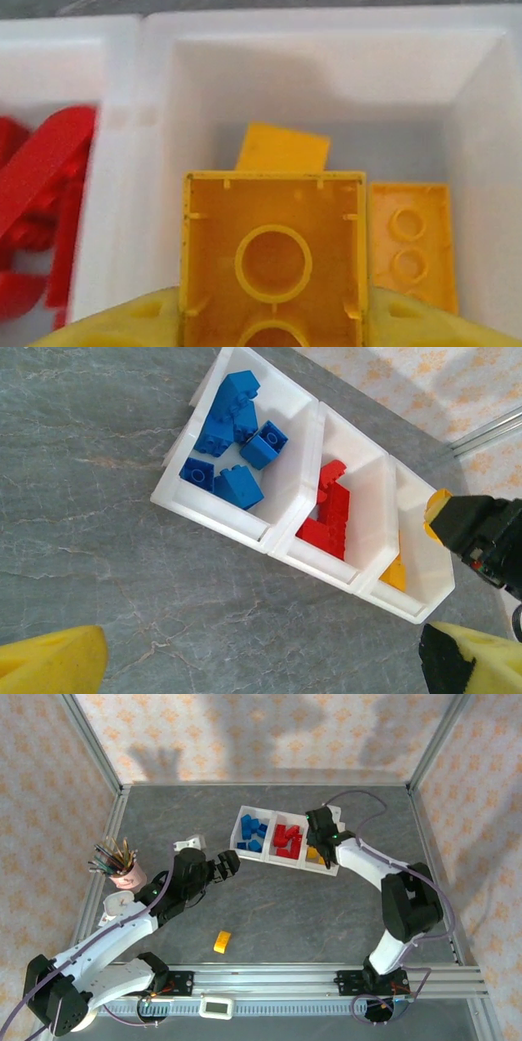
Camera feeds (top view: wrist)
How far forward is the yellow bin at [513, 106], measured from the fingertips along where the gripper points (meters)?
About 0.058m.
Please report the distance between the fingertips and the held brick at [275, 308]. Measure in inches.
roughly 0.5in
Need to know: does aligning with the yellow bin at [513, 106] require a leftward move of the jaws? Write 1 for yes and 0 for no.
0
